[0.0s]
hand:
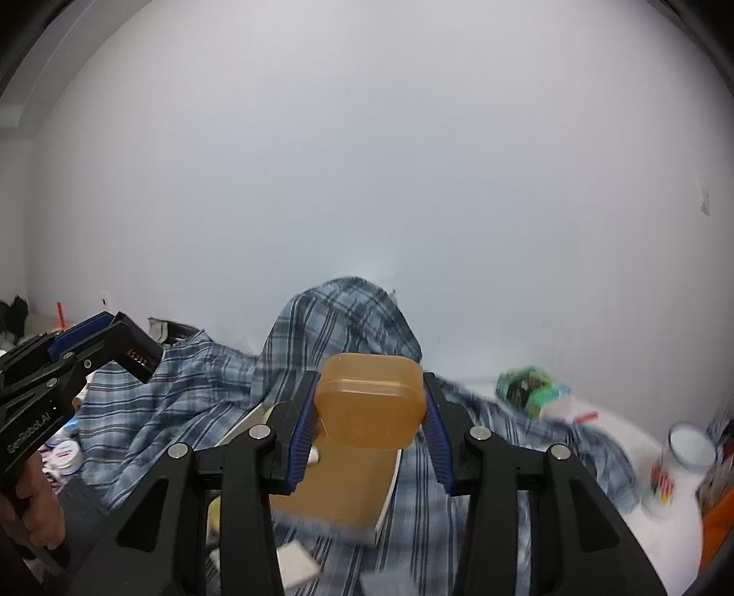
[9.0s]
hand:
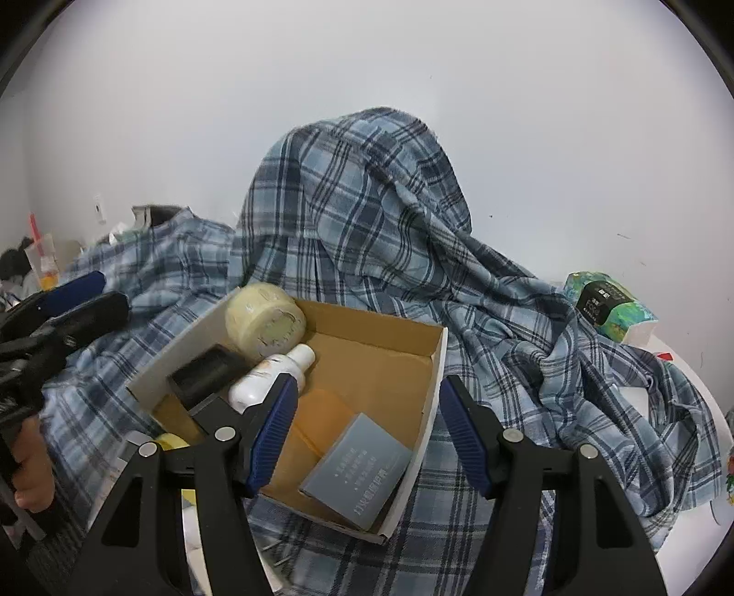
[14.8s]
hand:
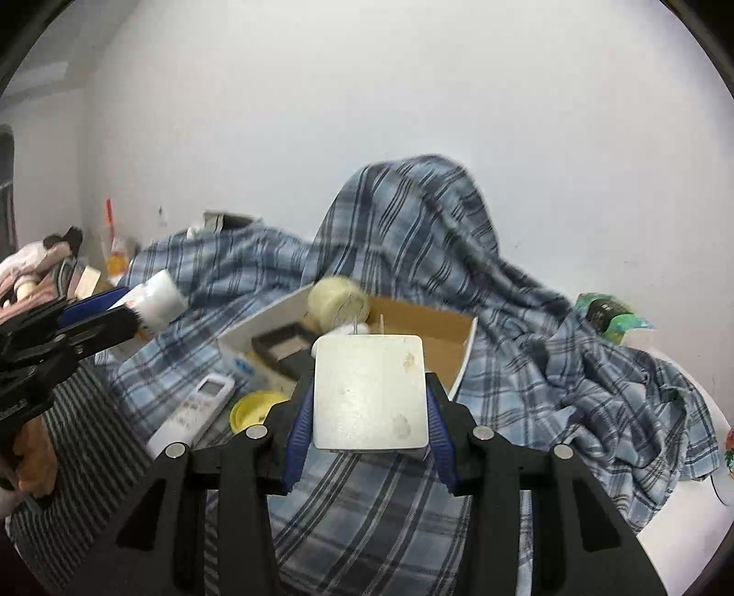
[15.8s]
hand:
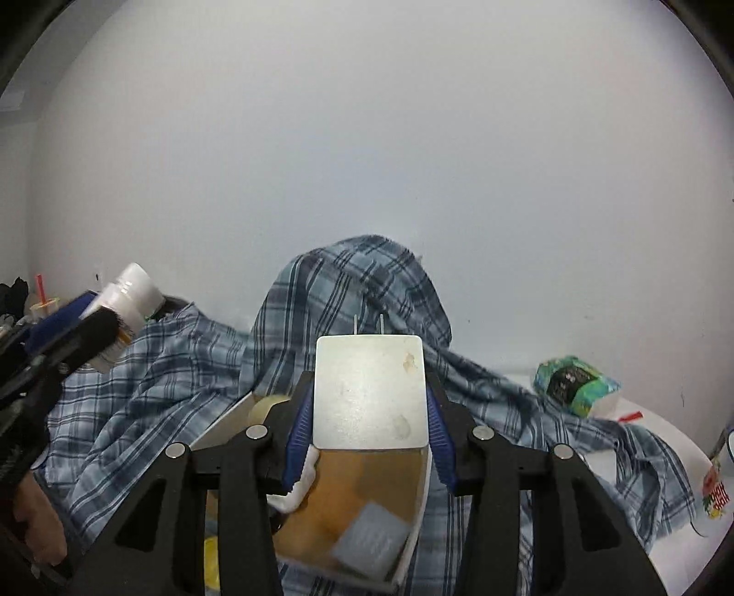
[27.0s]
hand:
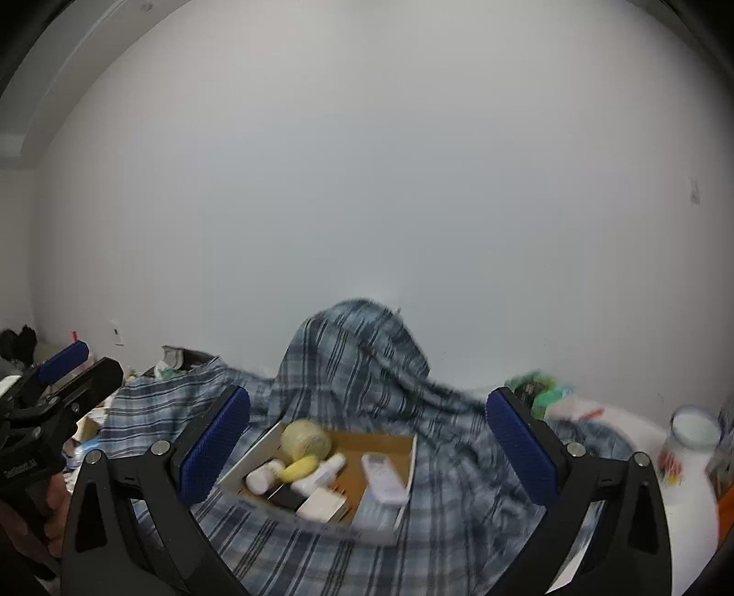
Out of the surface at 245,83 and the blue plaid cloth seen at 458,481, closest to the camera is the blue plaid cloth seen at 458,481.
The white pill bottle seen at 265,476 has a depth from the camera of 30 cm.
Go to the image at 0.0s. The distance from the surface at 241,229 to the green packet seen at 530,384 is 67 cm.
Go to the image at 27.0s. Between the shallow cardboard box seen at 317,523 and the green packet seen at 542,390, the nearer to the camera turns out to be the shallow cardboard box.
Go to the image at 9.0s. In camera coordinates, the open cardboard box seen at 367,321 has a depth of 27 cm.
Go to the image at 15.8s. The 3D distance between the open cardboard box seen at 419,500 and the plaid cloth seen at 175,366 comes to 40 cm.
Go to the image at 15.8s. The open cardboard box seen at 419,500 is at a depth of 20 cm.
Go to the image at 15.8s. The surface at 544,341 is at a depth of 44 cm.
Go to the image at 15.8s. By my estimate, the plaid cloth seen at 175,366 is 37 cm from the camera.
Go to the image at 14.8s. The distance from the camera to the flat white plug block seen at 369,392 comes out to 11 cm.
